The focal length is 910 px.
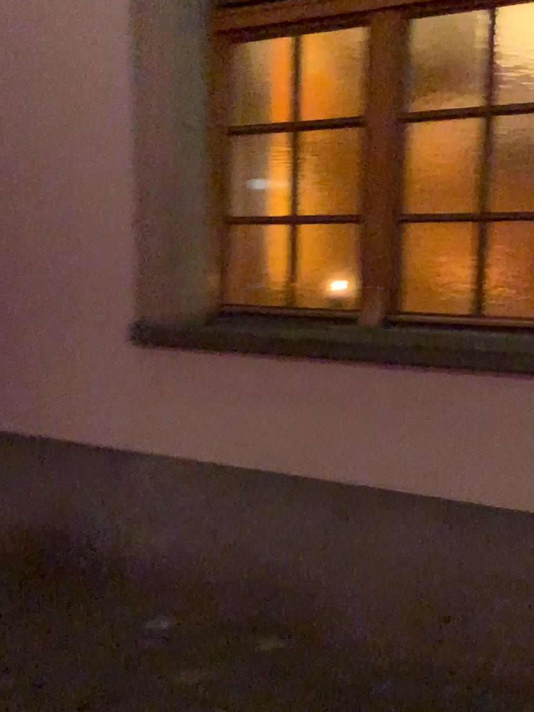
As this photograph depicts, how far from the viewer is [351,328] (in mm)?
2965

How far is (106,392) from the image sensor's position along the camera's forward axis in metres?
3.44

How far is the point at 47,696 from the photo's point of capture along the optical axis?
8.83 ft

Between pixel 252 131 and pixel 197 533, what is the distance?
145 cm

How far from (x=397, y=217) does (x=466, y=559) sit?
3.55ft

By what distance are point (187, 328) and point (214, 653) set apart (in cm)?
111

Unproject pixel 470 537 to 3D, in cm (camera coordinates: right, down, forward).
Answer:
(60, 54, 266)

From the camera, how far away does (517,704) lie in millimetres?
2523

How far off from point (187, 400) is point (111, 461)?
1.40ft

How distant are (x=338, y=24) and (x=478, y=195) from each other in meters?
0.83

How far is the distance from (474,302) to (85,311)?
151 centimetres

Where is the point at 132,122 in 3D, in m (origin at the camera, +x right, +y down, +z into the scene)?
(-0.46, -0.80, 3.14)

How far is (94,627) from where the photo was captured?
3.18 m

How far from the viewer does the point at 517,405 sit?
2580mm

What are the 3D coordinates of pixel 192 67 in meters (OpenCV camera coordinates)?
(-0.26, -1.03, 3.27)

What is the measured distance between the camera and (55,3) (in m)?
3.49

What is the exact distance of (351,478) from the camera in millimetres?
2857

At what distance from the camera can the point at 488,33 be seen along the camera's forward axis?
281 centimetres
